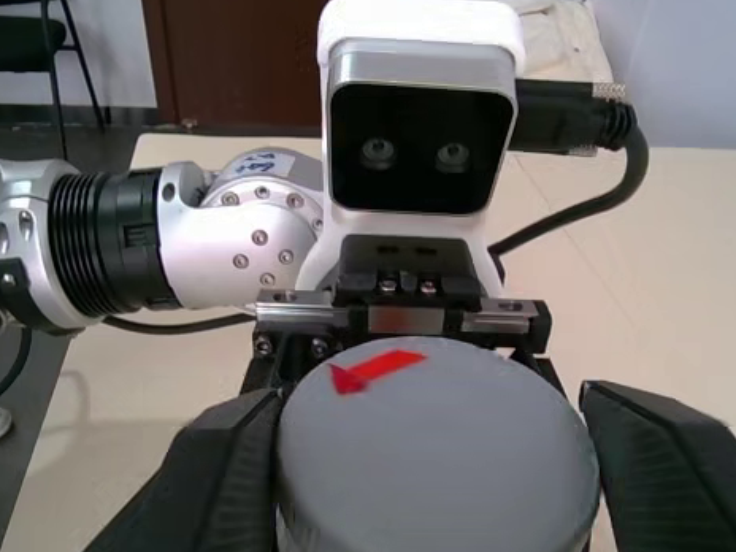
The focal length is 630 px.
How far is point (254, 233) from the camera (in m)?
0.227
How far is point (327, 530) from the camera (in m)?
0.080
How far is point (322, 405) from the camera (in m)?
0.096
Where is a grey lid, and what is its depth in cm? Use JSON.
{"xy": [440, 486], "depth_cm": 8.7}
